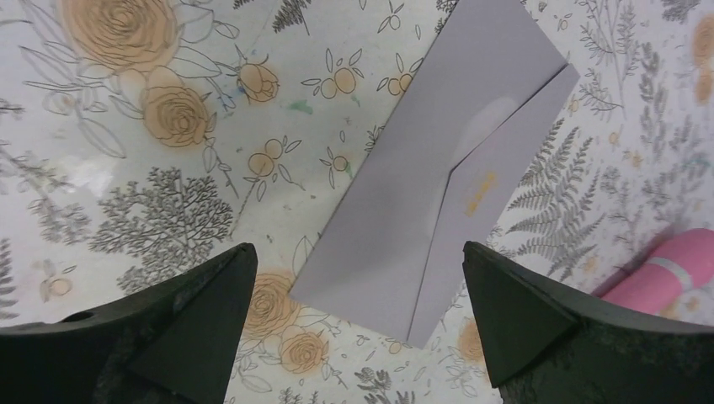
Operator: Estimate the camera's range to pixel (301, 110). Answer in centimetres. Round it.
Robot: That's 18 cm.
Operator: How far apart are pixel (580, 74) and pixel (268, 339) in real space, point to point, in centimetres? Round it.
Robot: Looks like 27 cm.
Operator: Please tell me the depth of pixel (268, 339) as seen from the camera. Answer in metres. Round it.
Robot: Pixel (268, 339) sits about 0.21 m away.
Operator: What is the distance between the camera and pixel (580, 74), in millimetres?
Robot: Roughly 257 mm.
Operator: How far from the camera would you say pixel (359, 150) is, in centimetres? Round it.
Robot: Maybe 20 cm.
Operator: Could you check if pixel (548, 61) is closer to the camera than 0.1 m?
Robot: Nope
